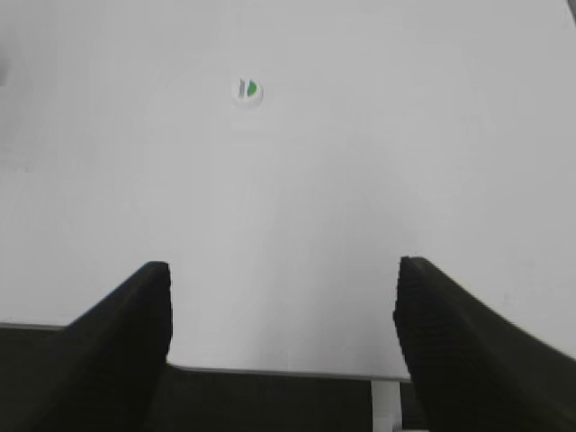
**Question:** How far must the arm move sideways so the gripper is aligned with the cap @ 247,90 (millimeters)?
**Answer:** 30 millimeters to the left

**Question:** Quick check: fingertips to the cap @ 247,90, along the approach axis, how far (millimeters)?
**Answer:** 332 millimeters

